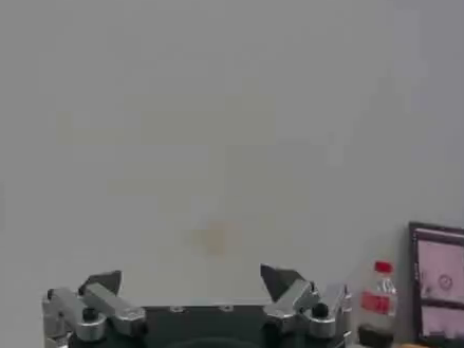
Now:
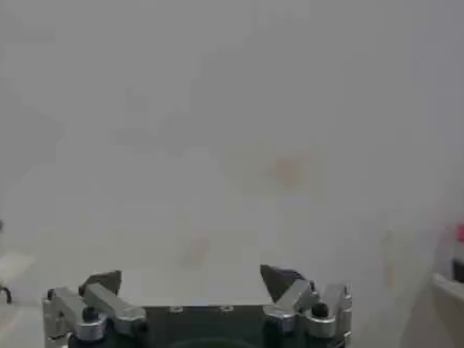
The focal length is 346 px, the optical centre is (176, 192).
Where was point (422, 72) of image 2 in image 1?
[328, 153]
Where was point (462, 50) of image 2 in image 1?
[359, 137]
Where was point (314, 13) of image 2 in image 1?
[236, 97]
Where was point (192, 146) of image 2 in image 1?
[123, 211]
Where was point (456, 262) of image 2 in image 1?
[360, 327]
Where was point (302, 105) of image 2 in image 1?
[226, 177]
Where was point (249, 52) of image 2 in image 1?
[179, 128]
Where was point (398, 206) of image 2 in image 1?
[312, 272]
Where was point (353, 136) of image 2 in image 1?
[271, 208]
